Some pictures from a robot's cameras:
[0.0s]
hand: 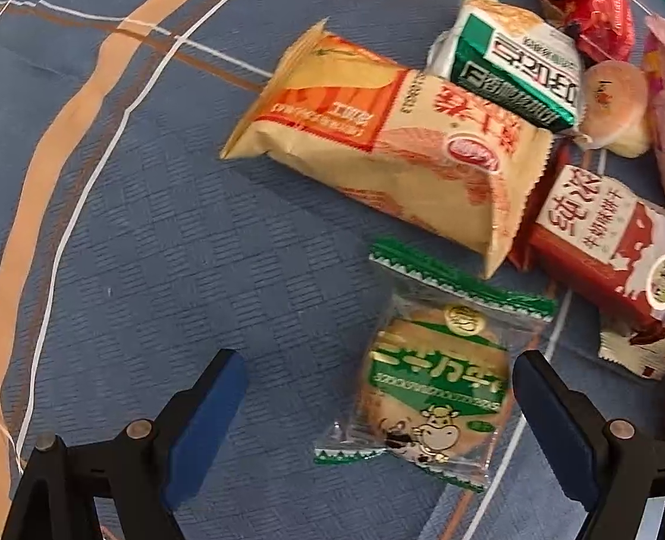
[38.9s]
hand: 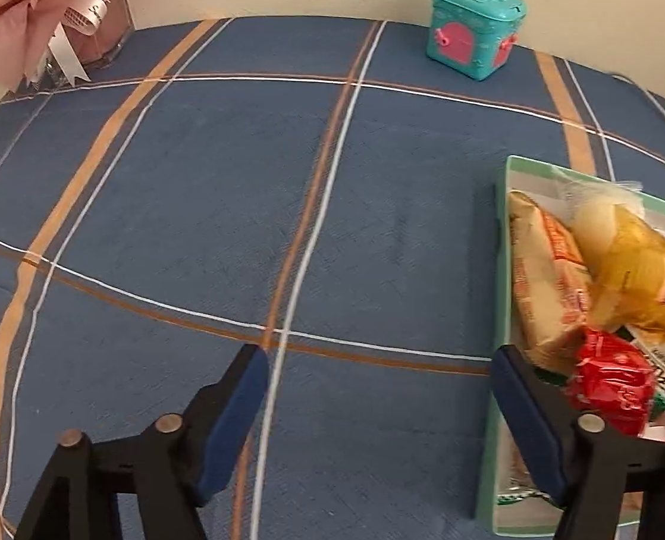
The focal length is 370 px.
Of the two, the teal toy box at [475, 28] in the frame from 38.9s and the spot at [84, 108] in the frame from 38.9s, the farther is the spot at [84, 108] in the frame from 38.9s.
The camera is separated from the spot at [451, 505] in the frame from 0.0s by 11.6 cm.
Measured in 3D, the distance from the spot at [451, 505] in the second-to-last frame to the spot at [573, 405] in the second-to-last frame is 7.5 cm.
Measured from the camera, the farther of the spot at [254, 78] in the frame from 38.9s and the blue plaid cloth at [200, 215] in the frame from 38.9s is the spot at [254, 78] in the frame from 38.9s.
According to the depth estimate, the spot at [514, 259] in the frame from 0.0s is 11.9 cm from the camera.
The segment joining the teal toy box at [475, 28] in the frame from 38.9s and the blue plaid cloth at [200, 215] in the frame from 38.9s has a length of 27.9 cm.
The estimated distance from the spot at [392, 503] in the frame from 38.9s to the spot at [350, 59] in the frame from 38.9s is 36.4 cm.
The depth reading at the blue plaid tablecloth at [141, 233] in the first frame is 12.4 cm.
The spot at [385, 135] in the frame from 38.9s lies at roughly 26.3 cm from the camera.
